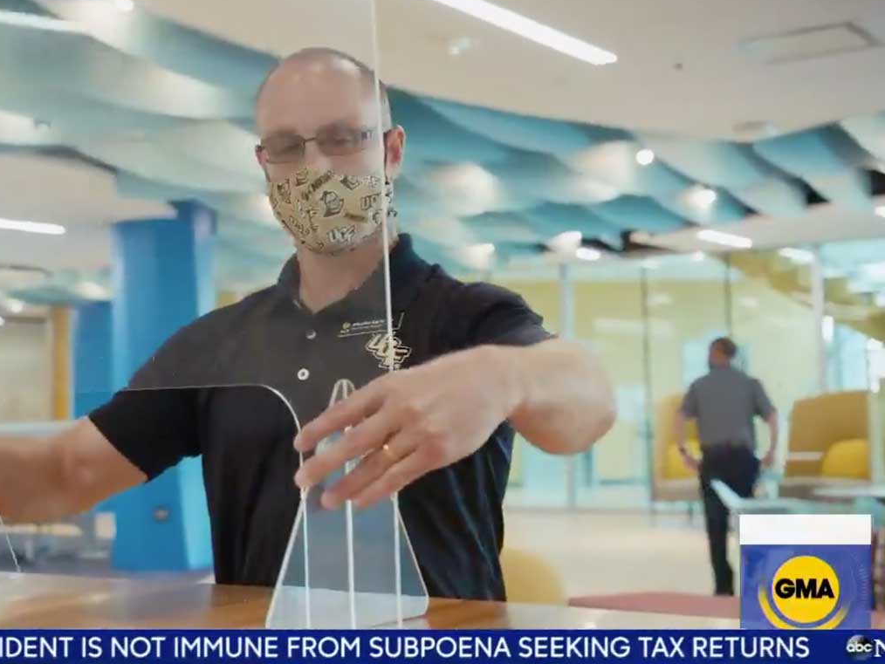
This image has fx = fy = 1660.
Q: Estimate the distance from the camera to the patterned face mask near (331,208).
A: 1.73 m.
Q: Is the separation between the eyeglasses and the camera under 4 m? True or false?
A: True.
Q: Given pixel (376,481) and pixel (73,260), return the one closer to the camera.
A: Pixel (376,481).
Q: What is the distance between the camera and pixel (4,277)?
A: 2.03 m.
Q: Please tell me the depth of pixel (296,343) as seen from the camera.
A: 1.74 m.
